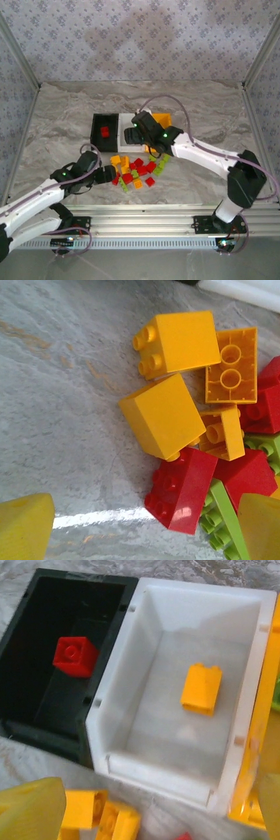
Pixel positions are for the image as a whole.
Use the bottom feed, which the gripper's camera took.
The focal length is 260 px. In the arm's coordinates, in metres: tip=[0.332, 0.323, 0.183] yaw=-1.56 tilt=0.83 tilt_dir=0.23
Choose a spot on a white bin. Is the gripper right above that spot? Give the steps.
White bin: at (165, 730)
Going straight down, the gripper lands at: (196, 787)
Offset right in the picture ≈ -0.033 m
Offset up in the picture ≈ 0.056 m
Picture right, in the arm's axes = (cos(yaw), sin(yaw)) = (cos(-1.56), sin(-1.56)) = (0.011, -1.000)
Picture up, in the arm's axes = (-sin(yaw), cos(yaw)) = (1.000, 0.011)
Move = offset right * picture right + offset up * picture up = -0.033 * (0.011, -1.000) + 0.056 * (1.000, 0.011) = (0.056, 0.034) m
Goal = tip + move = (0.332, 0.323) + (0.056, 0.034) = (0.388, 0.357) m
Length of the move = sqrt(0.056^2 + 0.034^2) = 0.066 m
Lined up (within 0.02 m)? 0.066 >= 0.02, so no
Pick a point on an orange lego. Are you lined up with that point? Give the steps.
Orange lego: at (201, 689)
Going straight down, the gripper lands at: (196, 787)
Offset right in the picture ≈ 0.009 m
Offset up in the picture ≈ 0.085 m
Picture right, in the arm's axes = (cos(yaw), sin(yaw)) = (cos(-1.56), sin(-1.56)) = (0.011, -1.000)
Picture up, in the arm's axes = (-sin(yaw), cos(yaw)) = (1.000, 0.011)
Move = offset right * picture right + offset up * picture up = 0.009 * (0.011, -1.000) + 0.085 * (1.000, 0.011) = (0.085, -0.008) m
Goal = tip + move = (0.332, 0.323) + (0.085, -0.008) = (0.417, 0.315) m
Length of the move = sqrt(0.085^2 + (-0.008)^2) = 0.085 m
Lined up (within 0.02 m)? 0.085 >= 0.02, so no
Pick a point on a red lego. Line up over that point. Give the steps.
Red lego: at (75, 656)
Going straight down, the gripper lands at: (196, 787)
Offset right in the picture ≈ -0.120 m
Offset up in the picture ≈ 0.133 m
Picture right, in the arm's axes = (cos(yaw), sin(yaw)) = (cos(-1.56), sin(-1.56)) = (0.011, -1.000)
Picture up, in the arm's axes = (-sin(yaw), cos(yaw)) = (1.000, 0.011)
Move = offset right * picture right + offset up * picture up = -0.120 * (0.011, -1.000) + 0.133 * (1.000, 0.011) = (0.132, 0.121) m
Goal = tip + move = (0.332, 0.323) + (0.132, 0.121) = (0.464, 0.444) m
Length of the move = sqrt(0.132^2 + 0.121^2) = 0.179 m
Lined up to begin with (within 0.02 m)? 0.179 >= 0.02, so no
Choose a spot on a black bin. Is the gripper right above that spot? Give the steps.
Black bin: at (28, 665)
Going straight down, the gripper lands at: (196, 787)
Offset right in the picture ≈ -0.173 m
Offset up in the picture ≈ 0.127 m
Picture right, in the arm's axes = (cos(yaw), sin(yaw)) = (cos(-1.56), sin(-1.56)) = (0.011, -1.000)
Picture up, in the arm's axes = (-sin(yaw), cos(yaw)) = (1.000, 0.011)
Move = offset right * picture right + offset up * picture up = -0.173 * (0.011, -1.000) + 0.127 * (1.000, 0.011) = (0.125, 0.174) m
Goal = tip + move = (0.332, 0.323) + (0.125, 0.174) = (0.457, 0.497) m
Length of the move = sqrt(0.125^2 + 0.174^2) = 0.214 m
Lined up (within 0.02 m)? 0.214 >= 0.02, so no
